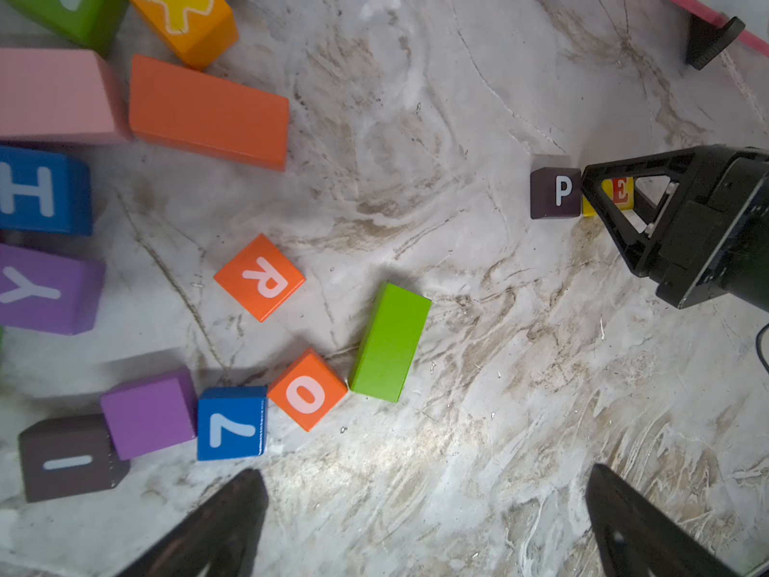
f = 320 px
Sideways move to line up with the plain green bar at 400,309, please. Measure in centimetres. 1.4 cm to the left
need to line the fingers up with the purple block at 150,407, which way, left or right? Left
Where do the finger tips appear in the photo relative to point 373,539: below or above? Above
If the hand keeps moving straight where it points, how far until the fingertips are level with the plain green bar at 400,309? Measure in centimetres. 9.7 cm
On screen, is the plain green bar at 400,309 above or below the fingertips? Above
